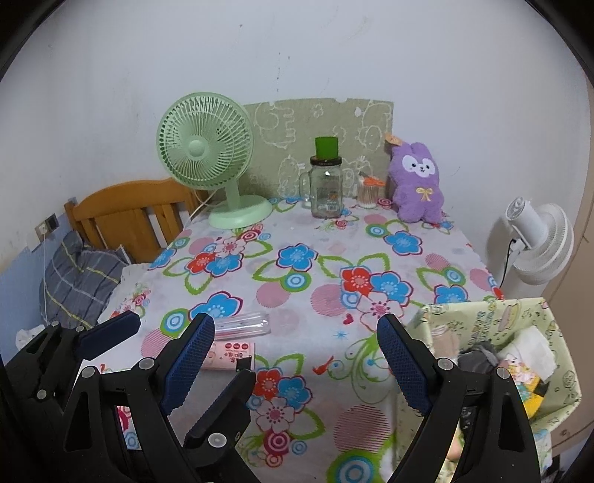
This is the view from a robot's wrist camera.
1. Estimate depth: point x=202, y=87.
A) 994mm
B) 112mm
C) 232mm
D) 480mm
D
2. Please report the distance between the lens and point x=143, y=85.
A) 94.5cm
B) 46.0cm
B
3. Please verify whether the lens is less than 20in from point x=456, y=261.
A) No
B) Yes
B
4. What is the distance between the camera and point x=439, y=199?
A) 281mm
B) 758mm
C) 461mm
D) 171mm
C
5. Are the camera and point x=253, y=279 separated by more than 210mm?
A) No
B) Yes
B
